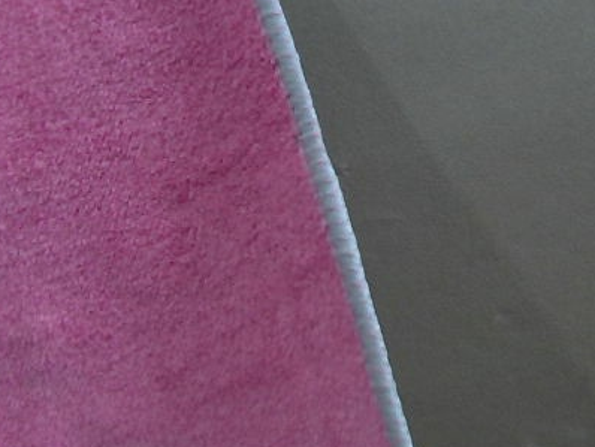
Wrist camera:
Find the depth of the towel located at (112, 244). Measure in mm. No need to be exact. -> 217 mm
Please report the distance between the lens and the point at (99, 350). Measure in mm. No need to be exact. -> 219 mm
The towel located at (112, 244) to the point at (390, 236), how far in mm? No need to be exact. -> 86 mm
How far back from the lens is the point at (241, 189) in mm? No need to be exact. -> 205 mm
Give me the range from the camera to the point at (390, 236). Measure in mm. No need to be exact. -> 194 mm
